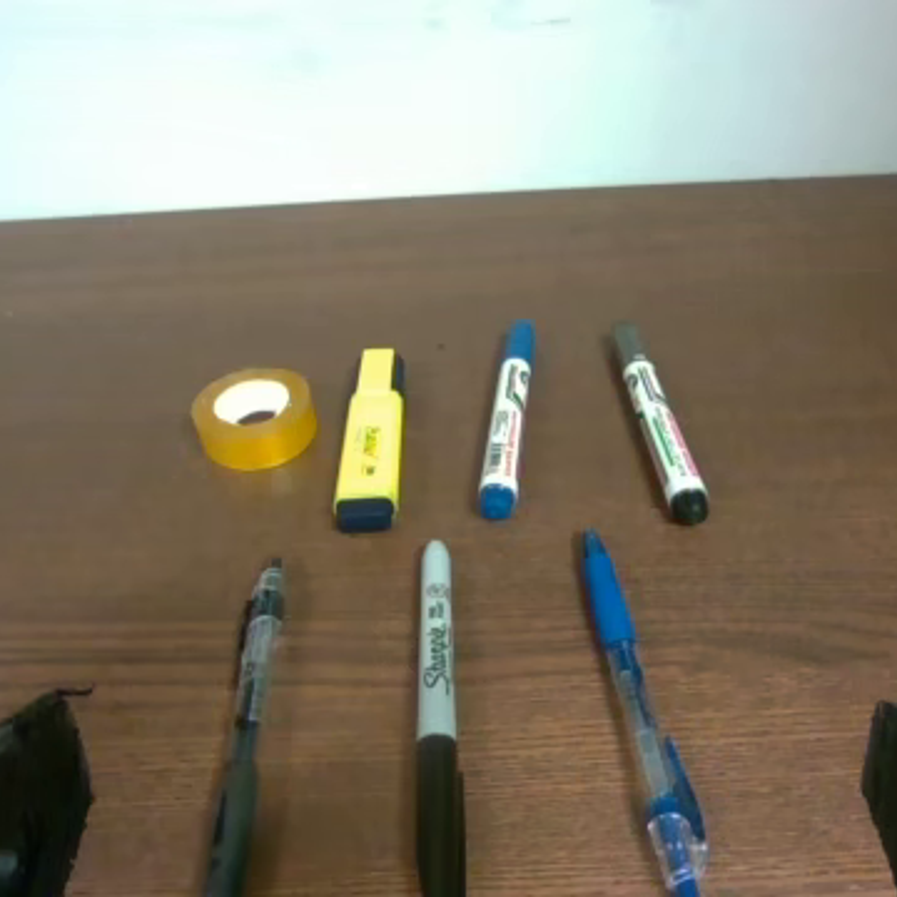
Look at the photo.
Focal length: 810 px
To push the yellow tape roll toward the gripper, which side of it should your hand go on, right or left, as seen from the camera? left
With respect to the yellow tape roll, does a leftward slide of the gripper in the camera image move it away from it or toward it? toward it
